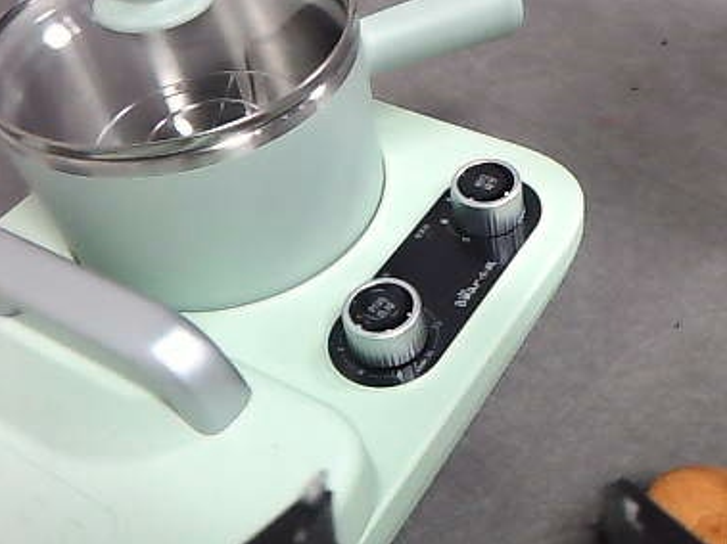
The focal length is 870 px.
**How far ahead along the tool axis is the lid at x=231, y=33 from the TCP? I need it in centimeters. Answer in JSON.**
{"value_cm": 29.0}

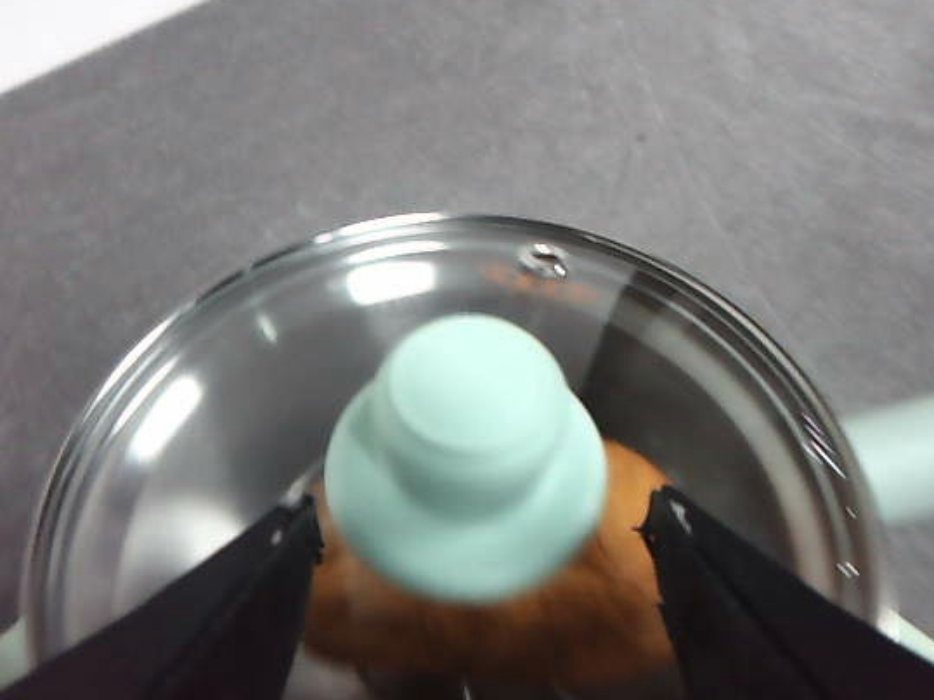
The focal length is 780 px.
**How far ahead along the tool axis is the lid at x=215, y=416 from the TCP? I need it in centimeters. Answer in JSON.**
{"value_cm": 5.9}

